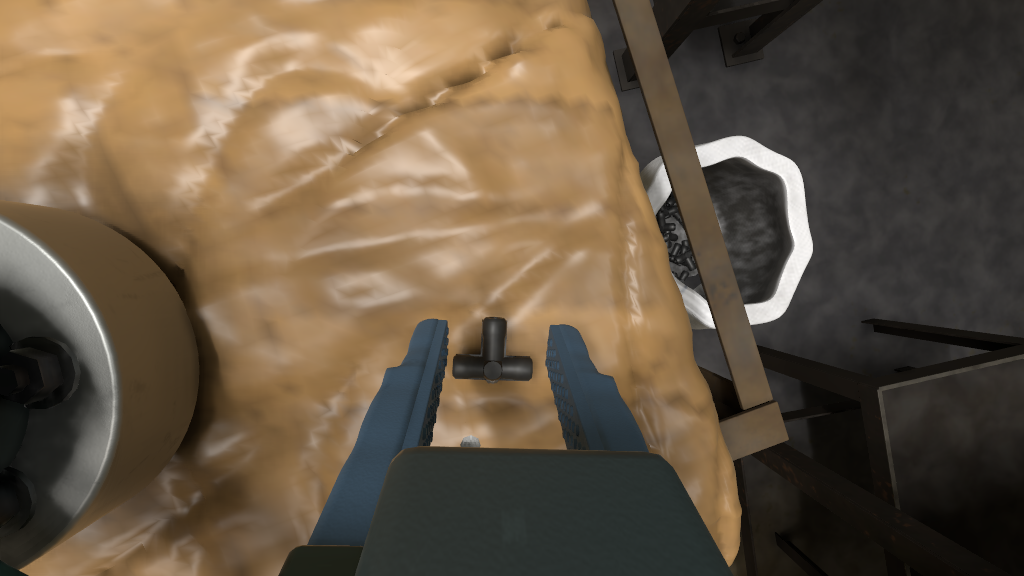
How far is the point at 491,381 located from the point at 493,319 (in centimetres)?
2.9

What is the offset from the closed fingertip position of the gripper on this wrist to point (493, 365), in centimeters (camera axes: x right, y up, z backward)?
(-0.3, -1.5, -3.5)

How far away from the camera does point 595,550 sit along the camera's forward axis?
3.7 centimetres

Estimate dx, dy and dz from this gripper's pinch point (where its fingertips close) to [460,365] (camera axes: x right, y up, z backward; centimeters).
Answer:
(-1.8, -1.5, -3.4)

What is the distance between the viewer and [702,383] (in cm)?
22.9

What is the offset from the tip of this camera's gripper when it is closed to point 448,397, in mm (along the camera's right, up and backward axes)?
(-26, -34, -51)

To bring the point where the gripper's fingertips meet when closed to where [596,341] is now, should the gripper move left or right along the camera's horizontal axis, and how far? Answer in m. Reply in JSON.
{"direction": "right", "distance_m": 0.046}

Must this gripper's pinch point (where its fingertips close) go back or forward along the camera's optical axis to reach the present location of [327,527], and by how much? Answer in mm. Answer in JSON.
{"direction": "back", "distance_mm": 93}

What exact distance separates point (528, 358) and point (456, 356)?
0.034 metres

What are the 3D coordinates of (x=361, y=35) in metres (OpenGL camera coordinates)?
(-0.068, 0.115, -0.200)

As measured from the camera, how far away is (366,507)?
78 mm

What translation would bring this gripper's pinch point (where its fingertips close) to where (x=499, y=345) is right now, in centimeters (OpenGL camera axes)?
(0.0, -0.6, -3.5)

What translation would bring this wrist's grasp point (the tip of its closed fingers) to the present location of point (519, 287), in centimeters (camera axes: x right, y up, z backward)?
(0.9, 2.1, -4.6)

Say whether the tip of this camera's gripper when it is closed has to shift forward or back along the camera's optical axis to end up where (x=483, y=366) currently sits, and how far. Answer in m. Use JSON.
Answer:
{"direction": "forward", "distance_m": 0.035}

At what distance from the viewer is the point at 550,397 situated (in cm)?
21.6

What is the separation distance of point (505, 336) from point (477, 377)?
0.075 feet

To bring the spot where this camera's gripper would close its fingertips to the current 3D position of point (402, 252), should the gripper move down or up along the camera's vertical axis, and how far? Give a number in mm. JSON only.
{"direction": "up", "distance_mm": 37}

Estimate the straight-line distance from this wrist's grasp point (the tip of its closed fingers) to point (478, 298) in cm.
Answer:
5.1

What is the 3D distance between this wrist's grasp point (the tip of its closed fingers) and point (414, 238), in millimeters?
76

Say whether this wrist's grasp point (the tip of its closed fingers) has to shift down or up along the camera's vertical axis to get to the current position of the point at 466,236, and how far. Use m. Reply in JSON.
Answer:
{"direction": "up", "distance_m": 0.045}
